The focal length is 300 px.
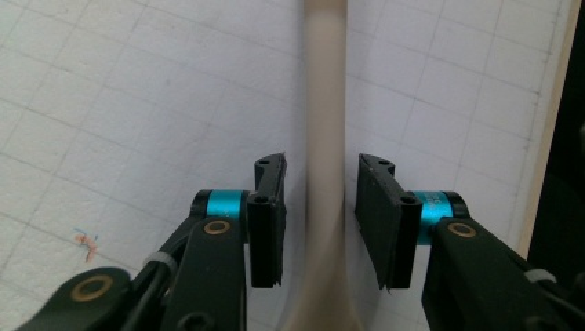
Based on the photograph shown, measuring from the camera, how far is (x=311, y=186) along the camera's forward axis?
0.095 metres

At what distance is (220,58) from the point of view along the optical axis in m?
0.124

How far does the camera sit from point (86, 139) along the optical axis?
11.8 cm

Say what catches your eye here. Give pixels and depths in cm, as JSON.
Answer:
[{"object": "handle", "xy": [326, 104], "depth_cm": 10.1}]

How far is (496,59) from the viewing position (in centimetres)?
12.3

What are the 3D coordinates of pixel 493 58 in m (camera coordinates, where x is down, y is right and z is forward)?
(-0.044, 0.083, 0.123)

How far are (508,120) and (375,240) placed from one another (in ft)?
0.271

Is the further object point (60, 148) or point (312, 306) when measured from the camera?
point (60, 148)

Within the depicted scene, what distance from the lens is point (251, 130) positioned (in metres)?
0.118

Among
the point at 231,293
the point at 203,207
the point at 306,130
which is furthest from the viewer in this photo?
the point at 306,130

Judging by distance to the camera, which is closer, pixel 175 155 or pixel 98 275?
pixel 98 275

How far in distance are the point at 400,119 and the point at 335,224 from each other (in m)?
0.053

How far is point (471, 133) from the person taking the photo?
4.61 inches

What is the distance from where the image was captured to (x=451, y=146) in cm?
11.6

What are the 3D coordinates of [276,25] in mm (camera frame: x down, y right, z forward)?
(-59, -7, 126)

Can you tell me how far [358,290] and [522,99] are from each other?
0.329 feet

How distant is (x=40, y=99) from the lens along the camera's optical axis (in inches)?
4.75

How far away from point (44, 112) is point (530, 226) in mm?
194
